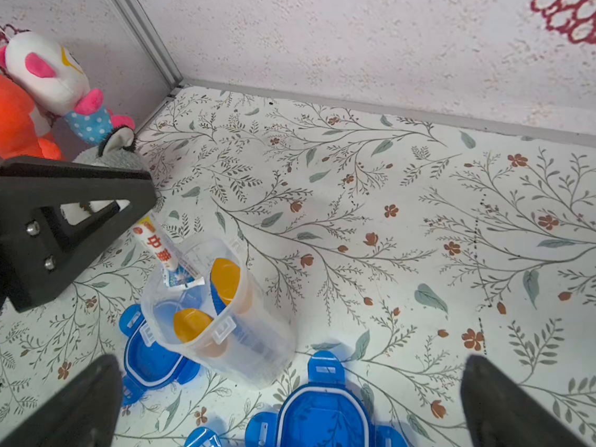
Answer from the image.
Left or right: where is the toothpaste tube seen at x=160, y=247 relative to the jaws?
left
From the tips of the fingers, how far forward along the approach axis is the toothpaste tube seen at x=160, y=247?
13.9 centimeters
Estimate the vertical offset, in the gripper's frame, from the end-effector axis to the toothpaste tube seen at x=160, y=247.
down by 6.5 centimeters
